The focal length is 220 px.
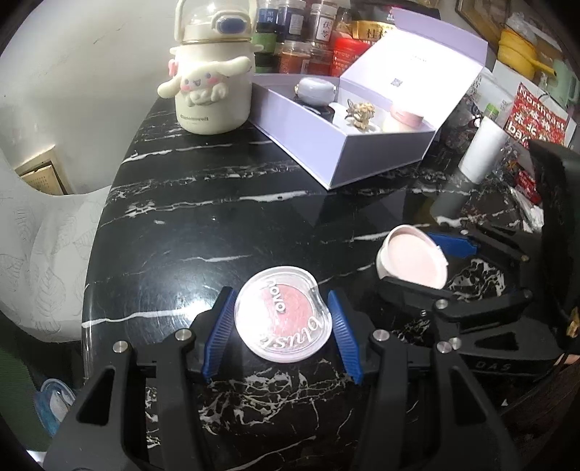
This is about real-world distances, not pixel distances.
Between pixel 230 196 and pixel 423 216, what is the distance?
19.9 centimetres

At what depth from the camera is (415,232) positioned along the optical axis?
0.153 meters

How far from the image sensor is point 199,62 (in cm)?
16.3

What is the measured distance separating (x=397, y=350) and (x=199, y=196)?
177mm

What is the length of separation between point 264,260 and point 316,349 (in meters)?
0.069

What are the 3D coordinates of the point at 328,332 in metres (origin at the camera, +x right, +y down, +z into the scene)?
(0.025, 0.055, 0.111)

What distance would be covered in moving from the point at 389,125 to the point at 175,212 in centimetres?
29.2

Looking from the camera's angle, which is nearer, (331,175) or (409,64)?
(331,175)

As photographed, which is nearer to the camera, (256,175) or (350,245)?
(350,245)

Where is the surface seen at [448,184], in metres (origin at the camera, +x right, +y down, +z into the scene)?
(0.257, -0.073, 0.270)

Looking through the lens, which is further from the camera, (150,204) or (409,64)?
(409,64)

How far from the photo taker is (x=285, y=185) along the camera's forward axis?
202 millimetres

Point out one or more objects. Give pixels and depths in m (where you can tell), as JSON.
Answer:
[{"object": "white roll", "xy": [482, 149]}, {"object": "black marble table", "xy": [218, 217], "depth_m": 0.168}, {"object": "cream cartoon-dog bottle", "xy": [210, 94], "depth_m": 0.182}, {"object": "open lavender box", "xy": [344, 159], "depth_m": 0.185}, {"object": "round clear blush compact", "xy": [283, 319]}]

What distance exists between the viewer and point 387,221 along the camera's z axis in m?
0.191

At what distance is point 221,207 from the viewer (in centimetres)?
17.5

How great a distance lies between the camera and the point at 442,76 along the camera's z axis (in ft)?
0.793

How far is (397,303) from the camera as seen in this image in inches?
4.91

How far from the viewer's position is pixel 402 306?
11.9 cm
